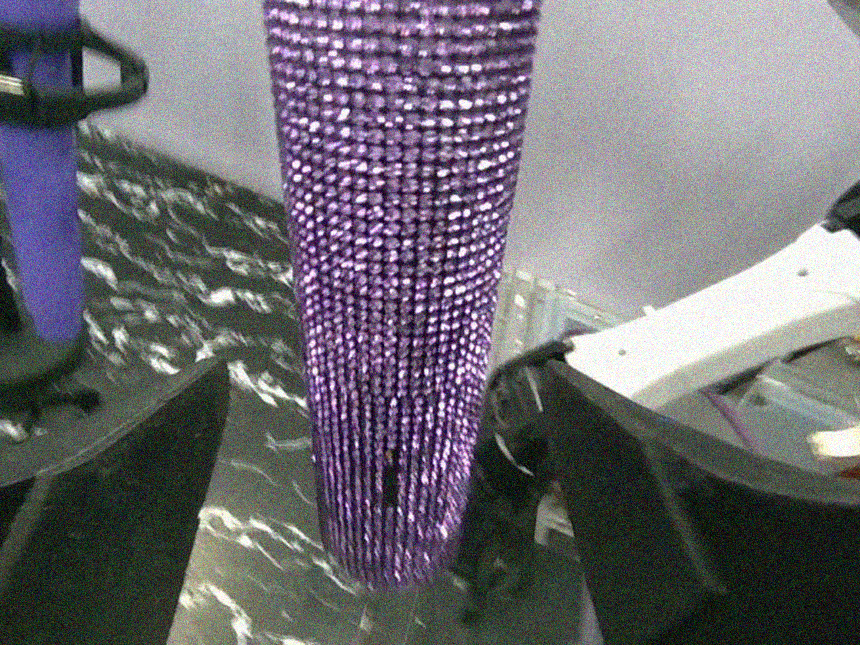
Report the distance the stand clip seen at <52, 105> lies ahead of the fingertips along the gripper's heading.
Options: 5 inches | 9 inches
5 inches
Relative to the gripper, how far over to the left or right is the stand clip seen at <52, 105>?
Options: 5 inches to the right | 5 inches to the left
5 inches to the left
